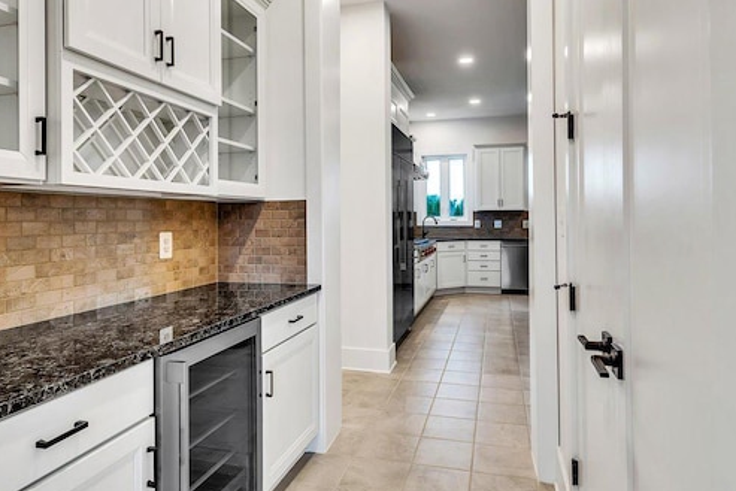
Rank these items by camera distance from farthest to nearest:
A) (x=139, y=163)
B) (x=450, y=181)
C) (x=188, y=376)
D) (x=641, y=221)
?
(x=450, y=181) → (x=139, y=163) → (x=188, y=376) → (x=641, y=221)

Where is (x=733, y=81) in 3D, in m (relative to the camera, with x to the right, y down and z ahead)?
(0.43, -0.20, 0.65)

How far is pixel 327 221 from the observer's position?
9.02 feet

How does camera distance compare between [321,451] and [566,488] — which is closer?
[566,488]

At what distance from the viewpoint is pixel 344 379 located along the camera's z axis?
161 inches

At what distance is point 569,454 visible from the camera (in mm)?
2080

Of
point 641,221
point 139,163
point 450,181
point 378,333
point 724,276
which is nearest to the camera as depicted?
point 724,276

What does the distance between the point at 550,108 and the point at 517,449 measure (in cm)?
180

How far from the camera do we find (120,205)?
2.05 meters

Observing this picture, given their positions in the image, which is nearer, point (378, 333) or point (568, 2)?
point (568, 2)

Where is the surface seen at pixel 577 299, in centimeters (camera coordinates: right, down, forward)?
(74, 19, 190)

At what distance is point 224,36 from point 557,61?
155 centimetres

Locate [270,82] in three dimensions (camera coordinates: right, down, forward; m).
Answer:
(-0.53, -0.88, 2.74)

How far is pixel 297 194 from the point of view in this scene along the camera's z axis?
8.92 feet

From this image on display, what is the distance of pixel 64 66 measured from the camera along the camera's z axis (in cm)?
137

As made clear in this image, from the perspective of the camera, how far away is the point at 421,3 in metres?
4.43

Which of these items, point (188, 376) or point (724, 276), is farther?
point (188, 376)

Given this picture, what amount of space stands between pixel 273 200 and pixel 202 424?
1.40m

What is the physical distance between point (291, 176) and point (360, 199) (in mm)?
1718

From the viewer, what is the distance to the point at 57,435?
102 cm

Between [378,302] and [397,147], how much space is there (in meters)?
1.52

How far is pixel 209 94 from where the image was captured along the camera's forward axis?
207 centimetres

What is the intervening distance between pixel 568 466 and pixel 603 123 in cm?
140
